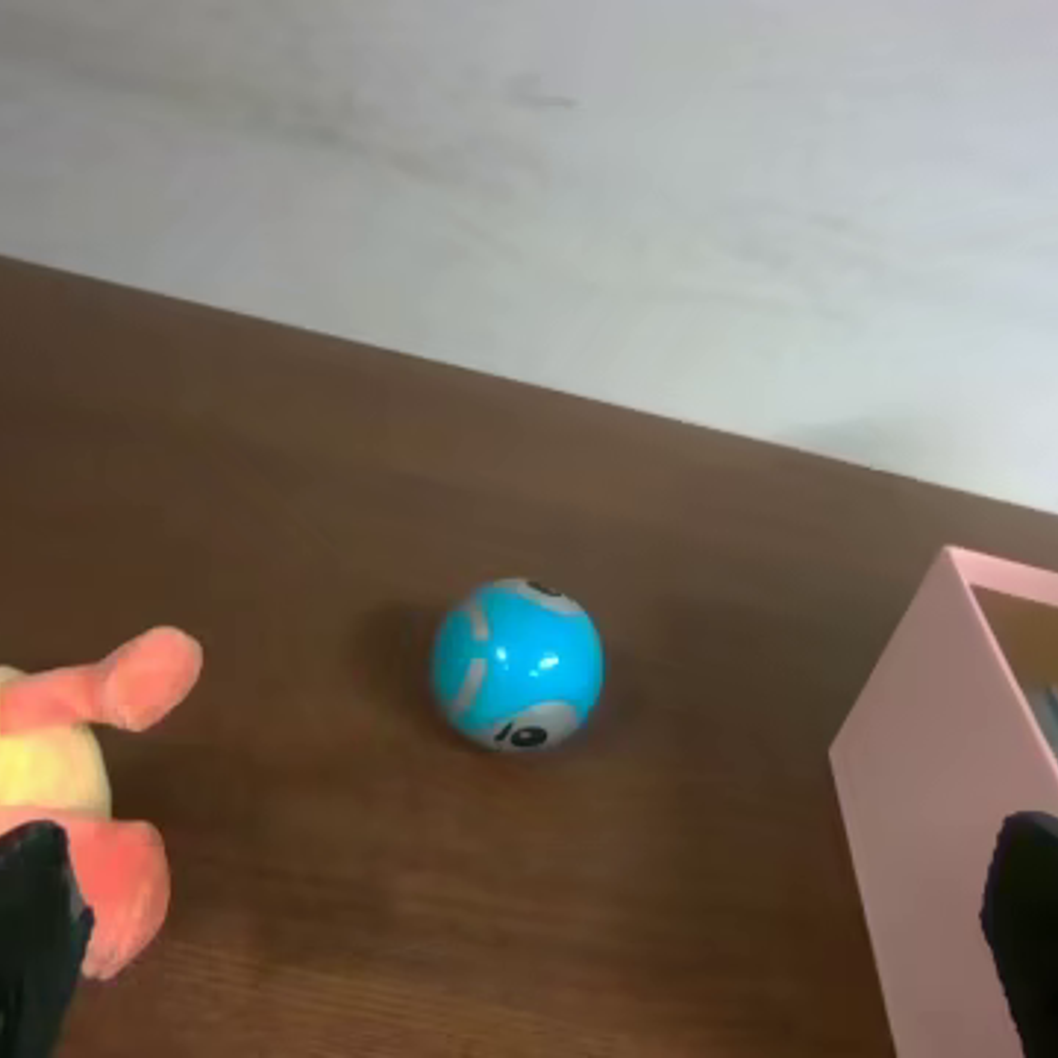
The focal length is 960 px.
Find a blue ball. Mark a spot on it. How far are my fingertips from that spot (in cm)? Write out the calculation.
Where the fingertips would meet: at (535, 869), depth ≈ 9.5 cm
Blue ball: at (518, 671), depth ≈ 31.0 cm
Forward = object depth - fingertip depth = 31.0 - 9.5 = 21.5 cm
Right of the fingertips ≈ -0.8 cm
Down from the fingertips ≈ 1.2 cm
Distance = √(forward² + right² + down²) = √(21.5² + (-0.8)² + 1.2²) = 21.5 cm
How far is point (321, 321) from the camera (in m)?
0.61
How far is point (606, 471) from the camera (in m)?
0.55
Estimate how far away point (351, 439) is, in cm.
50.9
